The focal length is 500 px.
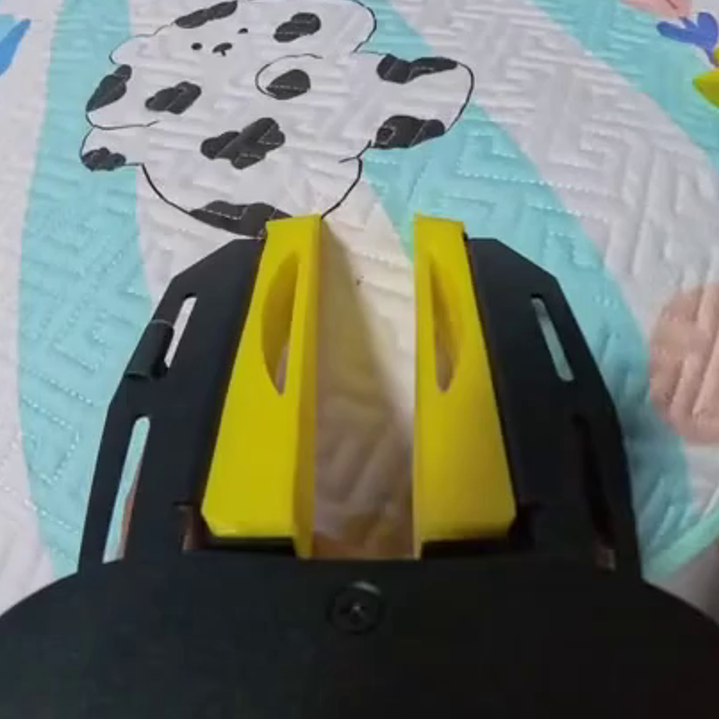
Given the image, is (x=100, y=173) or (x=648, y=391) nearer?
(x=648, y=391)

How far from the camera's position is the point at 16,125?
29.9 centimetres

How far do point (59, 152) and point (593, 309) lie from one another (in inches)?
13.14

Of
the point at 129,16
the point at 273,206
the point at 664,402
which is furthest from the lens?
the point at 129,16

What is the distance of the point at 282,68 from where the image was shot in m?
0.29

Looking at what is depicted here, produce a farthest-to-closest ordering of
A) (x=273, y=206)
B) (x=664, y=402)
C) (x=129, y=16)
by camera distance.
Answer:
(x=129, y=16)
(x=273, y=206)
(x=664, y=402)

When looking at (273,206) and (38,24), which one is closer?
(273,206)

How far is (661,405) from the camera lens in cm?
19.1

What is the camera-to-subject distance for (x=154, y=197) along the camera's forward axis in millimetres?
254

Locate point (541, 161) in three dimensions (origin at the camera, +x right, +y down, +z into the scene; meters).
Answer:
(0.096, -0.099, 0.236)

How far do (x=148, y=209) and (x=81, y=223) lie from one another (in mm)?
45

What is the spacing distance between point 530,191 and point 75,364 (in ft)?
0.78

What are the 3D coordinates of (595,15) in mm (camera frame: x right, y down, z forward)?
(173, -236, 275)

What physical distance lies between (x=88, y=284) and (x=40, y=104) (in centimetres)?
19.7

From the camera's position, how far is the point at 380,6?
30.2cm

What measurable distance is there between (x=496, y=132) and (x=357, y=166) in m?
0.08

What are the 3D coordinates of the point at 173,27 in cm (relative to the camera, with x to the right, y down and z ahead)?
(-15.3, -25.3, 32.0)

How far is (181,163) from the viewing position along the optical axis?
0.26 meters

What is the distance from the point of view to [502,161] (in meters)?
0.24

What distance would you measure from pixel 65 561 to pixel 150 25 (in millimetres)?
383

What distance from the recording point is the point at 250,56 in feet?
0.98

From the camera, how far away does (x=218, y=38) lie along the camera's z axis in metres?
0.31

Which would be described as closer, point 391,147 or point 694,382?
point 694,382
